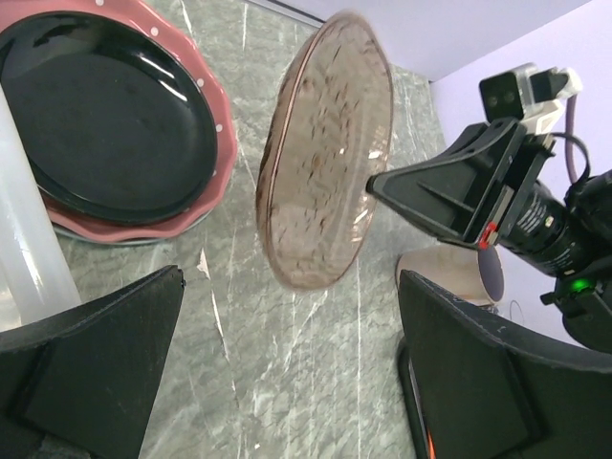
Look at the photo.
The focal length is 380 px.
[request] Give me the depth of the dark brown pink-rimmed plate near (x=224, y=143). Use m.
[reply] 0.327 m.
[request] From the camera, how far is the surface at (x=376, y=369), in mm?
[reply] 451 mm.
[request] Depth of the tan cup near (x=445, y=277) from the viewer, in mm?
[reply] 474 mm.
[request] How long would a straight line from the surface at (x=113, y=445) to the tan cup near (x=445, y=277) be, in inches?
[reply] 17.4 in.
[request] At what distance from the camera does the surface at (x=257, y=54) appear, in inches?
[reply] 16.7 in.
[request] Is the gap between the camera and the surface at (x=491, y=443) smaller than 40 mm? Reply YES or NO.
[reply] NO.
